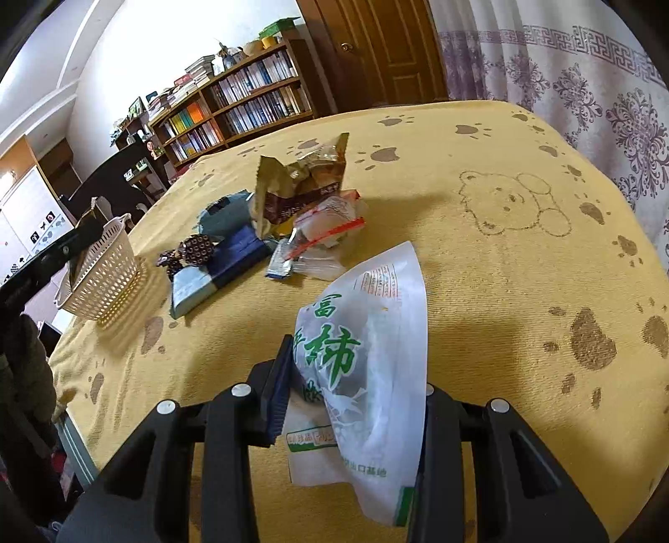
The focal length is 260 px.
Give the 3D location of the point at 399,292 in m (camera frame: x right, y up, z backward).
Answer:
(0.026, -0.006, -0.098)

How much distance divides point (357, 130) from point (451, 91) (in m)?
1.153

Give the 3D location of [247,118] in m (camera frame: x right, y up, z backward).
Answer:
(-0.635, 1.168, -1.580)

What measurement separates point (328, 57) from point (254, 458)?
74.55 inches

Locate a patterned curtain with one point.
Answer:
(577, 71)

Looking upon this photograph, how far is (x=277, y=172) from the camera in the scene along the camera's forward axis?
0.172 m

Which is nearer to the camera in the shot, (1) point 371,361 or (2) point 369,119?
(1) point 371,361

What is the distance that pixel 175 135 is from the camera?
1.829 meters

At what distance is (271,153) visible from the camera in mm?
427

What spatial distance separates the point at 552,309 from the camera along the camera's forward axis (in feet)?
0.383

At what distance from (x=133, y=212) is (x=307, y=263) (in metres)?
0.920

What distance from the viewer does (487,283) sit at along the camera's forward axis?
0.479 feet

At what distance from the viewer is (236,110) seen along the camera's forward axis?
1.541m

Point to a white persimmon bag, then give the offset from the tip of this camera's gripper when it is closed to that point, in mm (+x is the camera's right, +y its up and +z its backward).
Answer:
(368,347), offset (12, 11, 39)

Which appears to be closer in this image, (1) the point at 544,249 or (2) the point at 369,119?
(1) the point at 544,249

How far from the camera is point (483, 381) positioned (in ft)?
0.363

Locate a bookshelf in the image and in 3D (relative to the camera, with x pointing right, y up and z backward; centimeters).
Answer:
(234, 109), at (-73.2, 124.3, -152.8)

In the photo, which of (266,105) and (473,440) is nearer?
(473,440)

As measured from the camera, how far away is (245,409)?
0.070m

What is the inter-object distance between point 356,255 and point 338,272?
25 millimetres
